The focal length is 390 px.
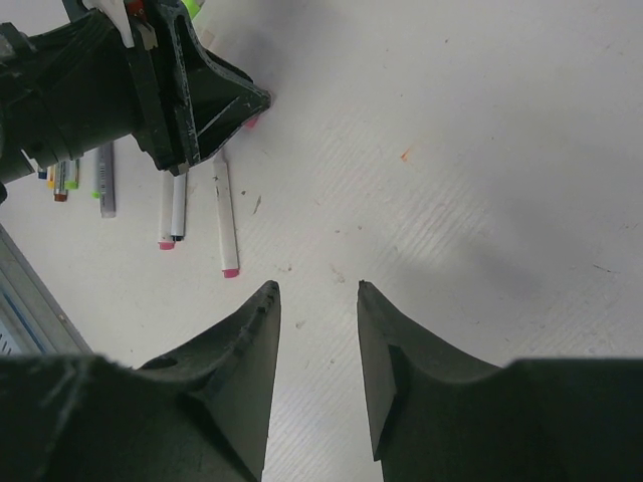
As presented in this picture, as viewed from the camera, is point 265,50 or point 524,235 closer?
point 524,235

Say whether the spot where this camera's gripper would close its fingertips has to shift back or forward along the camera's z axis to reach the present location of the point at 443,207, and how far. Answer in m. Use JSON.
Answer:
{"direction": "forward", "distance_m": 0.101}

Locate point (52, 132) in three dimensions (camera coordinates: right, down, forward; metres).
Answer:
(-0.130, -0.054, 0.186)

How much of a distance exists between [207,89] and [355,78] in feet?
0.33

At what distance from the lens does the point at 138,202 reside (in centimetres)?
35.9

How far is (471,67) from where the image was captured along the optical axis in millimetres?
242

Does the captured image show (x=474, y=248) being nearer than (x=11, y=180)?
No

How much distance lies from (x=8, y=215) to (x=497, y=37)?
51.9cm

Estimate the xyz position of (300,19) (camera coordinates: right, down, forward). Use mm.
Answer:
(-17, -167, 289)

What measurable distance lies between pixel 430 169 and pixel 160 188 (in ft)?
0.77

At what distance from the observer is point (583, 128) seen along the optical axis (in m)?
0.22

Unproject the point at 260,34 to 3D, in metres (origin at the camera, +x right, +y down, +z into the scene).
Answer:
(-0.049, -0.163, 0.303)

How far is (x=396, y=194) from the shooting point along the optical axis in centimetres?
26.3

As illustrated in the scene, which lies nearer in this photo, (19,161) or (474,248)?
(19,161)

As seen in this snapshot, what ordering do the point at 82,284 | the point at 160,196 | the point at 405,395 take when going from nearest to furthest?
1. the point at 405,395
2. the point at 160,196
3. the point at 82,284

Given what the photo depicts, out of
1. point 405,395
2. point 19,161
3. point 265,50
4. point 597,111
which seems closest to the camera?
point 405,395

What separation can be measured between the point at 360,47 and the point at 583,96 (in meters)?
0.14

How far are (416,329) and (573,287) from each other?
0.569ft

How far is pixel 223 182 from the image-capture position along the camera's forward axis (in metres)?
0.31

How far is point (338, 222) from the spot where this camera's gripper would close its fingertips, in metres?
0.14

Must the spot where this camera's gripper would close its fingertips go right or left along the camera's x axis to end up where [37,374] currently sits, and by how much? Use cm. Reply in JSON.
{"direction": "left", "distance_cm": 2.4}

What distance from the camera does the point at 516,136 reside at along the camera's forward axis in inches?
9.15

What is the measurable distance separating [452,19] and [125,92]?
20.0 cm

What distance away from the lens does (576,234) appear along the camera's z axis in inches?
8.69

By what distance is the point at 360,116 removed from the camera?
0.27 metres

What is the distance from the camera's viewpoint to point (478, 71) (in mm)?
240

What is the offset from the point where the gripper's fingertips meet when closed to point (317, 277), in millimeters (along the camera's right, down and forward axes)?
(-2, 7, 137)
